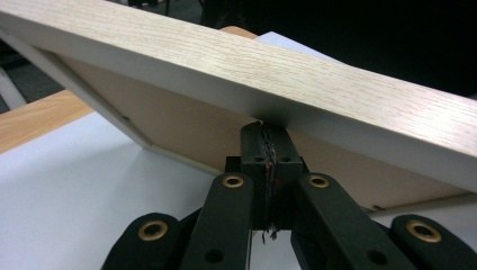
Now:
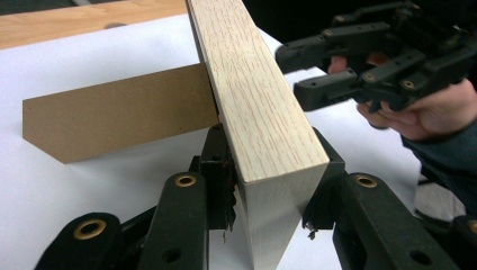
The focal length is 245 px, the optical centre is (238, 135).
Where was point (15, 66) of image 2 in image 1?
[85, 135]
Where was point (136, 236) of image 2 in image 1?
on the gripper
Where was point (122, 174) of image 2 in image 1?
hidden
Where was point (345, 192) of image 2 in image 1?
on the gripper
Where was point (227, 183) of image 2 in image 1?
on the gripper
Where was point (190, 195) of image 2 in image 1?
on the gripper
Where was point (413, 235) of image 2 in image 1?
on the gripper
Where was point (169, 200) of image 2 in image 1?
on the gripper
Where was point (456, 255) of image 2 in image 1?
on the gripper
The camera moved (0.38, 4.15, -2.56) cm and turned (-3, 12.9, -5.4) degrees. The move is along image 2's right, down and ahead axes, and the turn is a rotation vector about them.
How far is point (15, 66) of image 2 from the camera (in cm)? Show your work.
In image 1: (85, 135)
Lens distortion: small
Without the rotation = (85, 135) rotated by (3, -12.9, 5.4) degrees = (-5, 101)
Shift in y = 101 − 66 = 35 px
Pixels from centre = 101 − 135 = -34 px
Depth = (focal length × move down − pixels from centre × move ahead) / shift = (245 × 4.15 − (-34) × (-2.56)) / 35 = (1016.75 − 87.04) / 35 = 929.71 / 35 = 26.6 cm
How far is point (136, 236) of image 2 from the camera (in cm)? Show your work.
In image 1: it moves with the camera, so can't triangulate
Depth by eye ≈ 6.5 cm
